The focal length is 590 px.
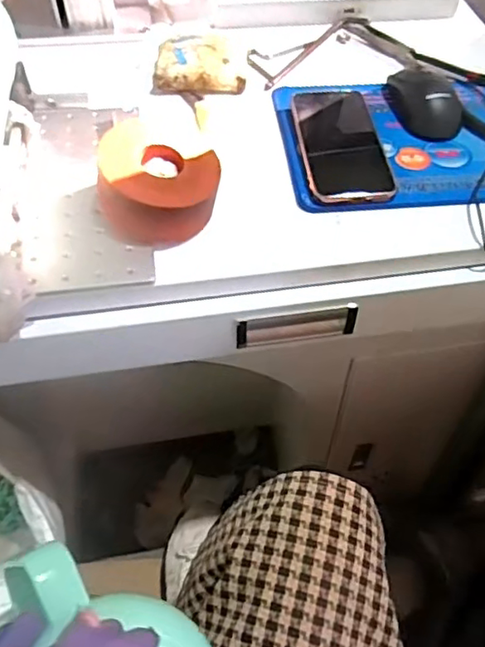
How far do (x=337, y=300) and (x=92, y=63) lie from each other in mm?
401

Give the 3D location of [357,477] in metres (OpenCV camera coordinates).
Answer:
(0.164, 0.219, 0.826)

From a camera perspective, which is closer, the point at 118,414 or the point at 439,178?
the point at 439,178

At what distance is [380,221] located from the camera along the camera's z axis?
1.684 ft

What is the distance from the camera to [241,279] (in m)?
0.494

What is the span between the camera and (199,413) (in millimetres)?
1114

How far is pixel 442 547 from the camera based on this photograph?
86.8 centimetres

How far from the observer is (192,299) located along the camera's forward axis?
0.487m

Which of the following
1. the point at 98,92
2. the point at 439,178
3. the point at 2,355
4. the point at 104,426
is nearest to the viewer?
the point at 2,355

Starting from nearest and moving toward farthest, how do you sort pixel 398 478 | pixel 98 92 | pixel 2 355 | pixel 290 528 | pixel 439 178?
1. pixel 290 528
2. pixel 2 355
3. pixel 439 178
4. pixel 98 92
5. pixel 398 478

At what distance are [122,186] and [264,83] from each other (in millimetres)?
269

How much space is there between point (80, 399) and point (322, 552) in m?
0.705

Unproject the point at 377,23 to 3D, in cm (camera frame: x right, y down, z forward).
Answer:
(17.2, -38.1, 73.5)

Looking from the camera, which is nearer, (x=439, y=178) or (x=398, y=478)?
(x=439, y=178)

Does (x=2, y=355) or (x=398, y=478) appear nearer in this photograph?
(x=2, y=355)

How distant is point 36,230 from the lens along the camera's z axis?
0.497m

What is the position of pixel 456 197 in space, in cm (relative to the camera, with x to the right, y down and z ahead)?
(19.6, -11.5, 52.7)

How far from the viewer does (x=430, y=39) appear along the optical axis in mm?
728

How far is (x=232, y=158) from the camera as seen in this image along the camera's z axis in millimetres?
555

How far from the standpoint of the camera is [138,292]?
1.543 feet

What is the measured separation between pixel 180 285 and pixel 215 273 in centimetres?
3.2

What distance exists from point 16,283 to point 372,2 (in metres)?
0.583

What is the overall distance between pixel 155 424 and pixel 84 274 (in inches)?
26.19
